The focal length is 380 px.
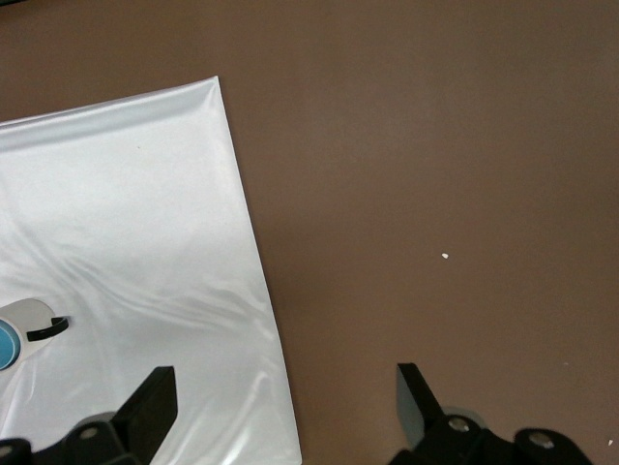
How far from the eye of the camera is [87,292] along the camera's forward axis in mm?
622

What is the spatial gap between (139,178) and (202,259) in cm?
16.2

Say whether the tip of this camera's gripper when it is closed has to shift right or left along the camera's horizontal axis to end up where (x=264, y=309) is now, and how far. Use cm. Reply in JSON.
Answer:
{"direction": "left", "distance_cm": 6.8}

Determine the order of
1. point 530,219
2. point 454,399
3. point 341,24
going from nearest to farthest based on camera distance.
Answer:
point 341,24, point 530,219, point 454,399

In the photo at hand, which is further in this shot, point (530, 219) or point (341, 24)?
point (530, 219)

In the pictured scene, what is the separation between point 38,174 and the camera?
1.942ft

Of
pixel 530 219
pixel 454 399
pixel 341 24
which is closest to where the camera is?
pixel 341 24

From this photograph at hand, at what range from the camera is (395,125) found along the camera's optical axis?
58.2 centimetres

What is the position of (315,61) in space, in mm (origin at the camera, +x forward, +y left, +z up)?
(568, -6, 262)

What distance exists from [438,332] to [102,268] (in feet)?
1.883

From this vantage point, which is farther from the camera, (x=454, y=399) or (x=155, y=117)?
(x=454, y=399)

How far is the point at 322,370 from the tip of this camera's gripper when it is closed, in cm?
51.3

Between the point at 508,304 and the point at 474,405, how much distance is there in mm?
190

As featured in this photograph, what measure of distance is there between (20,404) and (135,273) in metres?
0.323

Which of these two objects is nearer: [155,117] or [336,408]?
[155,117]

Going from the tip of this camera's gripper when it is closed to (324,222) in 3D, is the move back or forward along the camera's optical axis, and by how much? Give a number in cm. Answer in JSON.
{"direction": "forward", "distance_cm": 44.1}

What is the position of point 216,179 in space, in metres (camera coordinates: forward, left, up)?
(0.595, 0.152, 0.086)

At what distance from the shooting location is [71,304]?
0.625 metres

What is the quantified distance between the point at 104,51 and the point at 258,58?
23.5 cm

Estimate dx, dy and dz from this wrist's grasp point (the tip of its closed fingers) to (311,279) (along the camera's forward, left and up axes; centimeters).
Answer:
(45.6, -1.1, -1.5)

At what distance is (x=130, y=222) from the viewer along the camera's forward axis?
0.605 m

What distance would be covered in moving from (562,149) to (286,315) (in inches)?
20.36

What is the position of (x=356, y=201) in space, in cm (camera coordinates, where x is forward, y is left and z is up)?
(60.0, -7.1, 5.1)

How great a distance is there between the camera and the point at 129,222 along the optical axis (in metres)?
0.605

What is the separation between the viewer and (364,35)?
562 millimetres

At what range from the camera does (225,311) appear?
0.627 m

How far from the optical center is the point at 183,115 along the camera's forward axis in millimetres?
580
